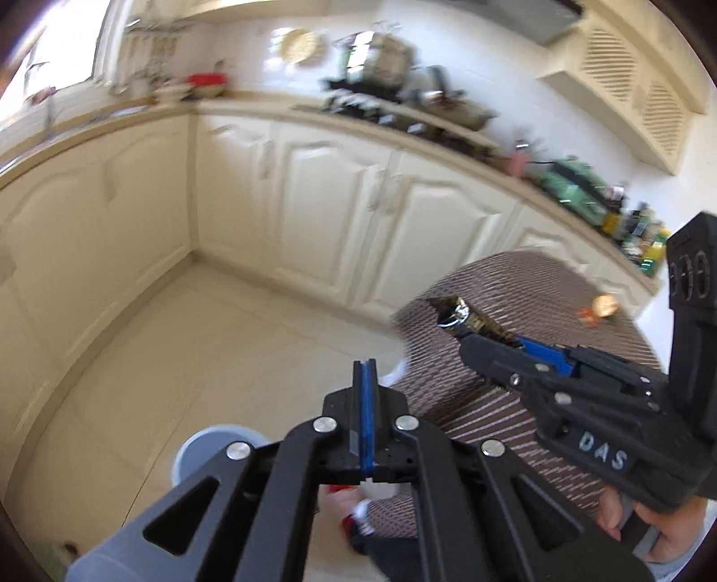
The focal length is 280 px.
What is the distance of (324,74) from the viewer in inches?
40.31

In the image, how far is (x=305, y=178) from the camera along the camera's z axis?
33.05 inches

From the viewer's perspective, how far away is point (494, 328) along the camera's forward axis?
0.452 ft

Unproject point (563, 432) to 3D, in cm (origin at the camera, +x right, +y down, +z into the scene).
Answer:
(6.8, 4.5, 6.6)

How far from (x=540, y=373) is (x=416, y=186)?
0.781 metres

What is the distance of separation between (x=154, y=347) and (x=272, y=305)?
53.7 cm

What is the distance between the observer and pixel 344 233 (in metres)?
0.931

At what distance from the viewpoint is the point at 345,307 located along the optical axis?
112.9 centimetres

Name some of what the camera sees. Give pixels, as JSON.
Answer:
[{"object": "bin", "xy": [211, 448]}]

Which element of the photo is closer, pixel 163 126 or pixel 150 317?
pixel 163 126

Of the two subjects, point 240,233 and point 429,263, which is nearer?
point 429,263

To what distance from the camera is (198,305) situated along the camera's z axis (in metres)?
1.016

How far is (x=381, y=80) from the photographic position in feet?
2.547

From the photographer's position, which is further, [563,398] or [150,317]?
[150,317]

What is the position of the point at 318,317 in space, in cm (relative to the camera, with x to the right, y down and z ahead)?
(-17.9, 7.9, 116.8)

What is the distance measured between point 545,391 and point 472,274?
0.335 meters

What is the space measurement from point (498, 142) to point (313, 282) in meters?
1.068

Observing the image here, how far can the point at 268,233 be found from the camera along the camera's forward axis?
3.307 ft
